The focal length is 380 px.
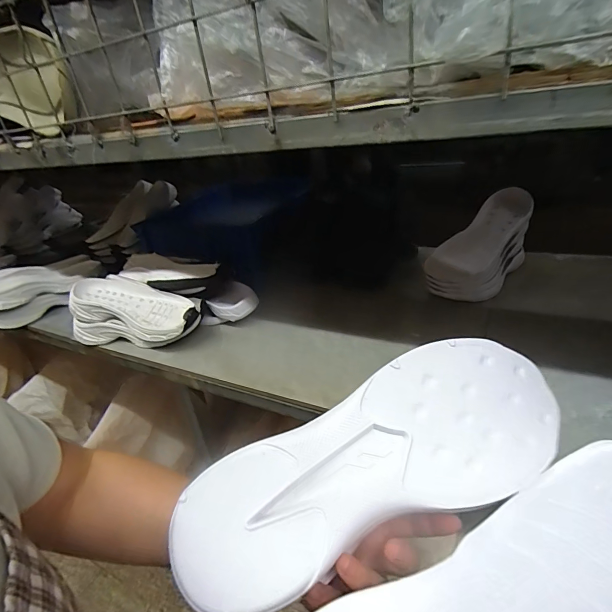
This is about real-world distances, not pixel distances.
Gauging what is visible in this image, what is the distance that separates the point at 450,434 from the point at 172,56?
0.44 meters

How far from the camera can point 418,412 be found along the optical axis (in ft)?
0.89

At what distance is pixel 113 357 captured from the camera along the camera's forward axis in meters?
0.80

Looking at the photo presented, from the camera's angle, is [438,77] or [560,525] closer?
[560,525]

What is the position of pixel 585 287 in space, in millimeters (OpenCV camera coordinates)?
(566, -37, 772)

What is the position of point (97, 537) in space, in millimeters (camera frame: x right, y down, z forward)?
(-171, 189, 313)

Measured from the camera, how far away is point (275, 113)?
0.38 m

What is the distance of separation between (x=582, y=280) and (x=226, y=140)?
763mm

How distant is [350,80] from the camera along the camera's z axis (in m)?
0.32

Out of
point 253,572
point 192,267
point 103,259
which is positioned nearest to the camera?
point 253,572

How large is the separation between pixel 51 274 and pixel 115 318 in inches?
17.12

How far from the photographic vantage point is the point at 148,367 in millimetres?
749

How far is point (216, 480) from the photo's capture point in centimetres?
24.9

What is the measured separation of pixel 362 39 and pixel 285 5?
8.5 cm

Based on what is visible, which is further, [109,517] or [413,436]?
[109,517]

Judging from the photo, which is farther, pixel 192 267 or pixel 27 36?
pixel 192 267

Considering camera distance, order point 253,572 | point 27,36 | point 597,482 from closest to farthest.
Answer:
1. point 253,572
2. point 597,482
3. point 27,36

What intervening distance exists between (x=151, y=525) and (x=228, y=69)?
1.412 ft

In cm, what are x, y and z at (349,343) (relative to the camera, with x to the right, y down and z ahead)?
(7.9, 6.7, 68.5)

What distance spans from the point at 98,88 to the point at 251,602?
0.64m

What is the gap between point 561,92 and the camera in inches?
10.59

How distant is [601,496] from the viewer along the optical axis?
9.55 inches

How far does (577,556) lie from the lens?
21.6cm
